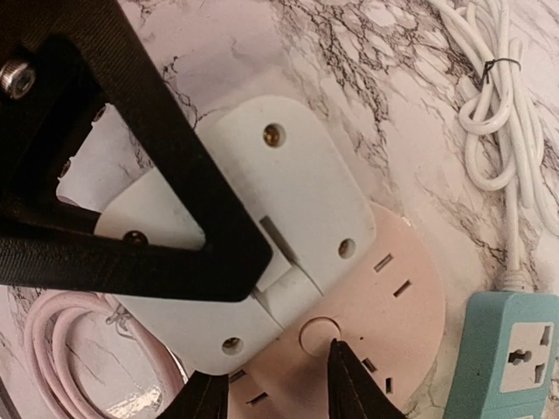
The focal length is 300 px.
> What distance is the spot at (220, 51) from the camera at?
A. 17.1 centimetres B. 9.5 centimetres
A
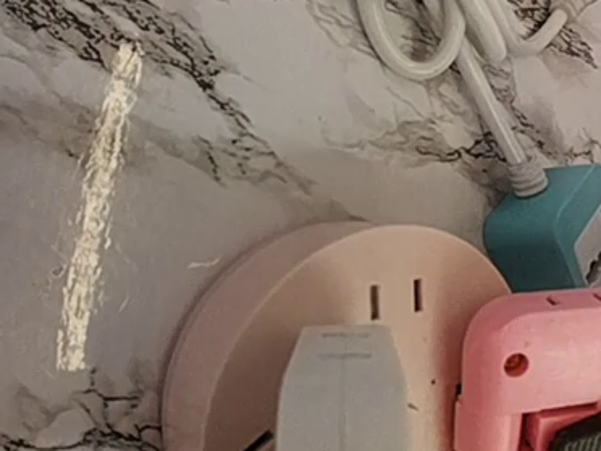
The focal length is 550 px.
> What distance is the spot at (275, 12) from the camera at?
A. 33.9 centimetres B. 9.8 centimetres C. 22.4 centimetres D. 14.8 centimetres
D
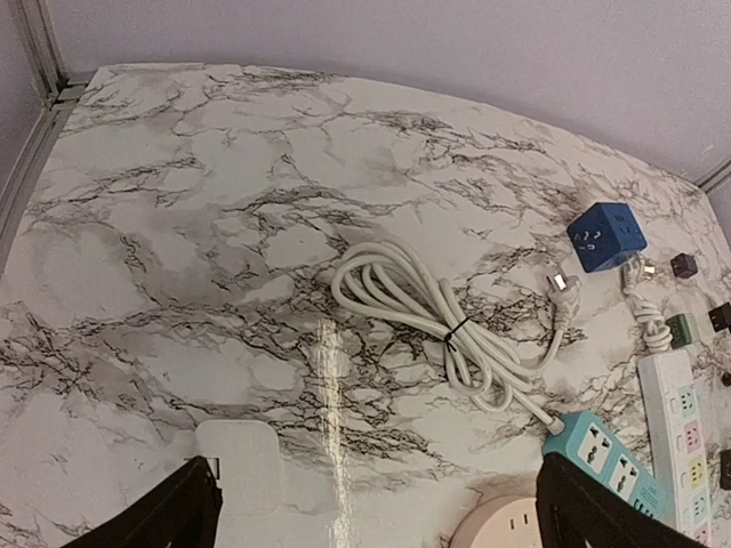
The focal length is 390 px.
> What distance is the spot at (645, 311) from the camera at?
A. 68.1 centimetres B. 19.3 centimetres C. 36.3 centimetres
C
